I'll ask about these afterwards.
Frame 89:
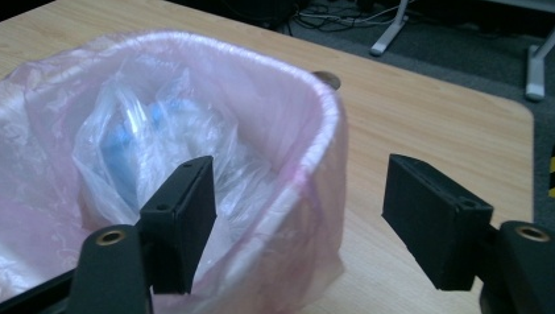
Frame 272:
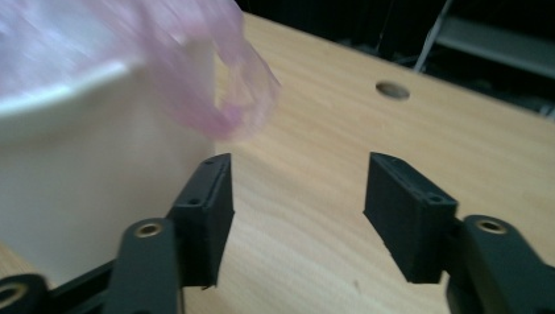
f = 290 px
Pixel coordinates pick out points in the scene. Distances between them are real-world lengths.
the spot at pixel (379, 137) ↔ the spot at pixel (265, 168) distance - 6 inches
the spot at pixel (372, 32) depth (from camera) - 81 inches
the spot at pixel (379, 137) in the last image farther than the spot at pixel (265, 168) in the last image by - 2 inches
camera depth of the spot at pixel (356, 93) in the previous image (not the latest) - 15 inches
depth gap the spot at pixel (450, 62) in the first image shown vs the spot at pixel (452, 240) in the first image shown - 58 inches
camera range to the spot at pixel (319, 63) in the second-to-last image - 17 inches
